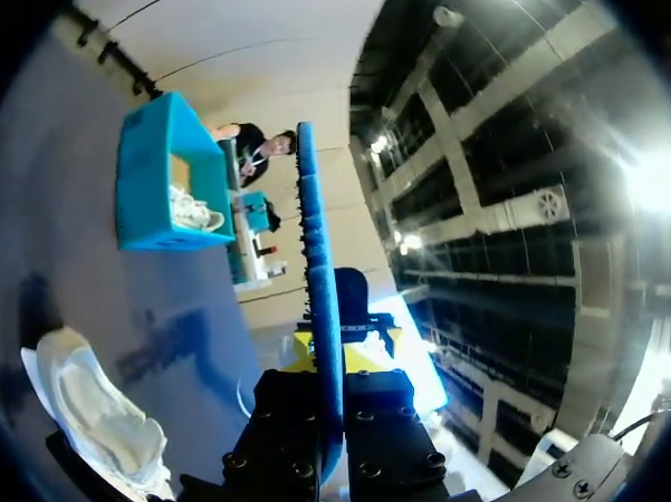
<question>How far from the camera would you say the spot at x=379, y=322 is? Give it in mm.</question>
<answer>About 320 mm.</answer>
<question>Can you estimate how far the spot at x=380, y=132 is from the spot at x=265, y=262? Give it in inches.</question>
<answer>About 209.6 in.</answer>
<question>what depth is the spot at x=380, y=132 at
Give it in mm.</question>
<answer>About 5784 mm.</answer>
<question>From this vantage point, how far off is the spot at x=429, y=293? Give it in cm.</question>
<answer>About 591.1 cm.</answer>
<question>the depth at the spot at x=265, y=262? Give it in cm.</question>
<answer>About 208.1 cm.</answer>
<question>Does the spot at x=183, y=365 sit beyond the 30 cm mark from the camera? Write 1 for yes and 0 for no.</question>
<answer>1</answer>
